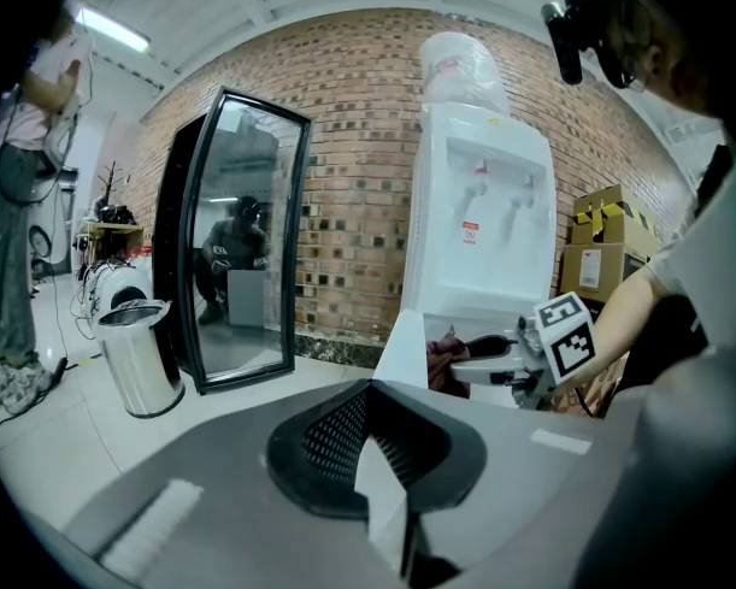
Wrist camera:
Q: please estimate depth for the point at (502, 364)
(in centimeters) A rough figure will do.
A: 19 centimeters
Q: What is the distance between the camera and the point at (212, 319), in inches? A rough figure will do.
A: 19 inches
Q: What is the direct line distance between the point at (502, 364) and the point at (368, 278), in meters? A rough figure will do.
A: 0.61 meters
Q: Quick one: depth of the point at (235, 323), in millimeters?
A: 544 millimeters
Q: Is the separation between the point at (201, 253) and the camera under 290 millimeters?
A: No
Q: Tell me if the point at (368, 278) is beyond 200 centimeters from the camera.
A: No
